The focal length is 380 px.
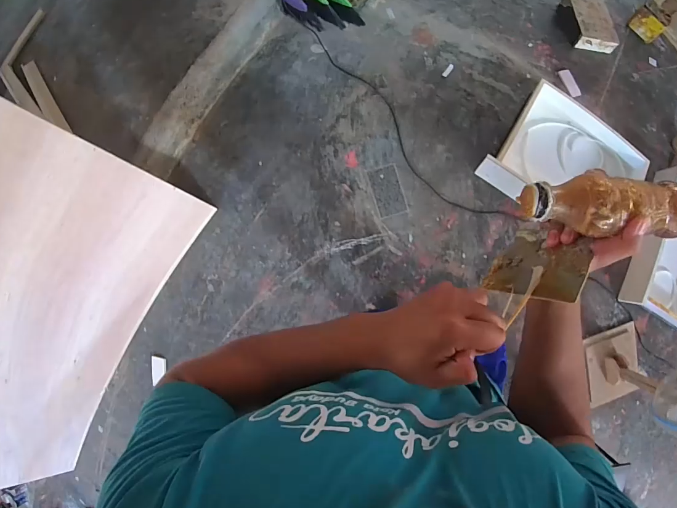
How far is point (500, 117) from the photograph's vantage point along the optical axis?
1.455 meters

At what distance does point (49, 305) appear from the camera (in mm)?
1150

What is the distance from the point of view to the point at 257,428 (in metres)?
0.264

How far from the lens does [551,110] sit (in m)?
1.421

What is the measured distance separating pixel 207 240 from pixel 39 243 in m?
0.757

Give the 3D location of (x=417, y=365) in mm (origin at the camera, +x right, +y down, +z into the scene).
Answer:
(67, 95, 308)

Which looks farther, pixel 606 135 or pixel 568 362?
pixel 606 135

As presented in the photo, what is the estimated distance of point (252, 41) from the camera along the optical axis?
1.499 metres

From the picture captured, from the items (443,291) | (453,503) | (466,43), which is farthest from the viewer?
(466,43)

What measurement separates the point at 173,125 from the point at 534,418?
1.630m

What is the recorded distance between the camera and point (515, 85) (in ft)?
4.731

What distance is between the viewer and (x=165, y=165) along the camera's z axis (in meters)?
1.511

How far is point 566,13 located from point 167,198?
6.751 ft

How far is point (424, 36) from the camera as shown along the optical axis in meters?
1.479

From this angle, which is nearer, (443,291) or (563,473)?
(563,473)

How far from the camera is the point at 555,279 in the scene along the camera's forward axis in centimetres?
30.2

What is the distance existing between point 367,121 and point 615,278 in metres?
1.260

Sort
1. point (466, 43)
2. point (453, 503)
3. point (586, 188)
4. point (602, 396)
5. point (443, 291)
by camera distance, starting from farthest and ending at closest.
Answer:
point (466, 43), point (602, 396), point (443, 291), point (586, 188), point (453, 503)

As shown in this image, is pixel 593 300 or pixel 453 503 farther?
pixel 593 300

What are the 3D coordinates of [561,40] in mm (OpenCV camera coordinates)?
(1058, -1053, 1396)

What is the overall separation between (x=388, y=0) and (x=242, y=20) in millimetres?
681

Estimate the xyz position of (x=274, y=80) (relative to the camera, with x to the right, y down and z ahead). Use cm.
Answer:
(-30.0, -77.6, 156.9)

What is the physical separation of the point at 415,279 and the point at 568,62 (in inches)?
50.95
